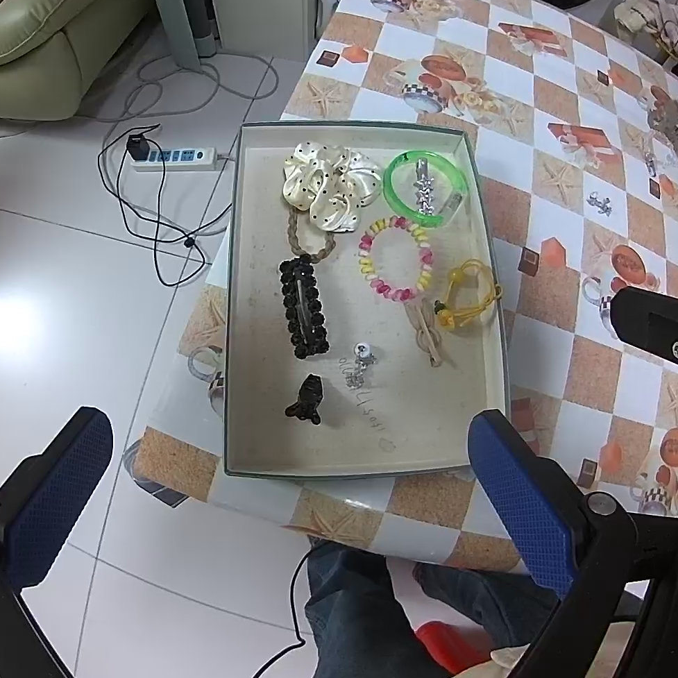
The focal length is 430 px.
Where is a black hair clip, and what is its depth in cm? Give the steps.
Location: (297, 273)
Endpoints: (293, 259), (312, 355)
Size in the image = √((312 - 293)² + (355 - 259)²) = 98 px
Physical size ≈ 7.9 cm
Distance from the camera = focal length × physical size / size in the image = 430 × 7.9 / 98 = 34.7 cm
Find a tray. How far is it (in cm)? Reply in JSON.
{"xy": [405, 422], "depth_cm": 31.2}
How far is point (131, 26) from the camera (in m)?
1.02
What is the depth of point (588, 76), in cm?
42.6
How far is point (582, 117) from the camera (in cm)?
40.6
